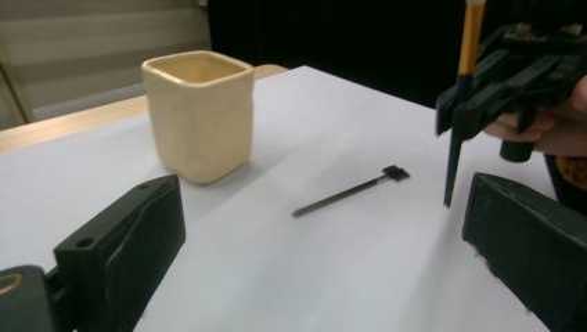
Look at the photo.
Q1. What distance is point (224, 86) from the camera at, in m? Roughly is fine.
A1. approx. 0.26 metres

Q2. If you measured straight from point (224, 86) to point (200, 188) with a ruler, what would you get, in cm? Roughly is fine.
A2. approx. 11 centimetres

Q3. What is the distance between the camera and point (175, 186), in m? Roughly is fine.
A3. approx. 0.08 metres

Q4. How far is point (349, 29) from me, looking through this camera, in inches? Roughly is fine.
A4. approx. 40 inches

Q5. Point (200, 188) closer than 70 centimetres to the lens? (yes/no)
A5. yes

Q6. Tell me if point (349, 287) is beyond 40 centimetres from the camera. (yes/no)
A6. no

